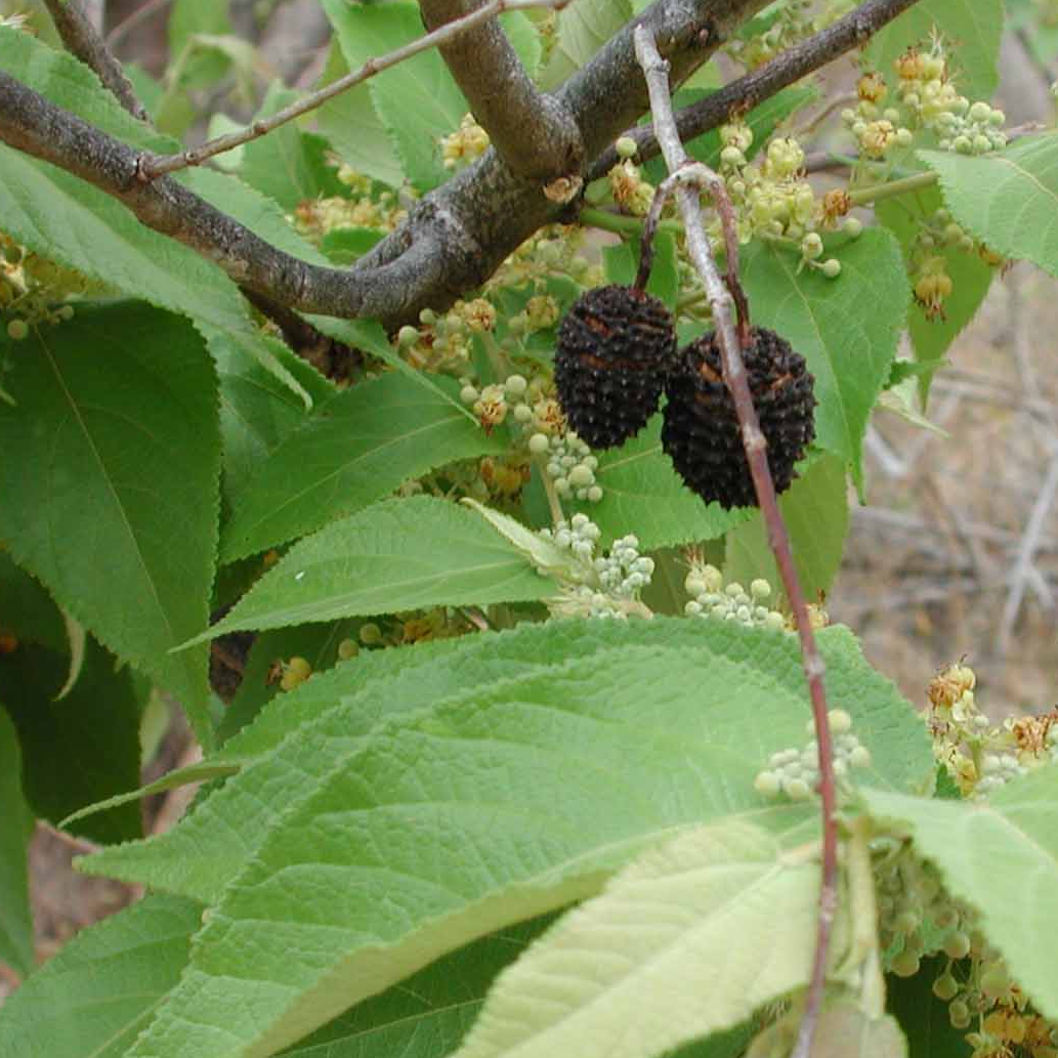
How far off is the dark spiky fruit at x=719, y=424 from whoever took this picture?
32.5 centimetres
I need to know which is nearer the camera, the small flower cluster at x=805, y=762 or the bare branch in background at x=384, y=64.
the small flower cluster
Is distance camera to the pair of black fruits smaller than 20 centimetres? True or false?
false
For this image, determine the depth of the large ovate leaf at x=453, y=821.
26.2 centimetres
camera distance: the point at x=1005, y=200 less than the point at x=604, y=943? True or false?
false
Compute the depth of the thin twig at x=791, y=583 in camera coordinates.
25.9 centimetres
